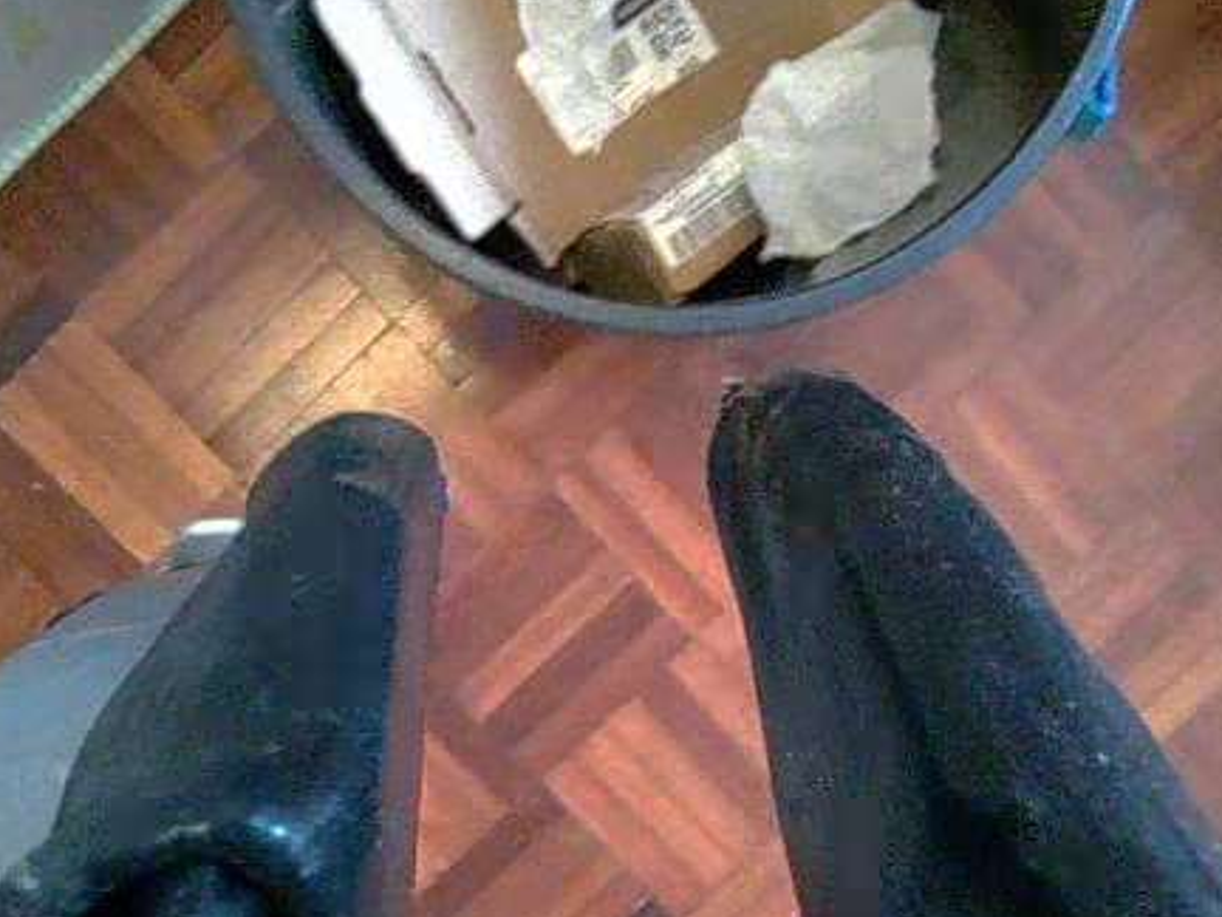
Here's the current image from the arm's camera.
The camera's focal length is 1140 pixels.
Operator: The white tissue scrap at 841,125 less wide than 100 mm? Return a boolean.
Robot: True
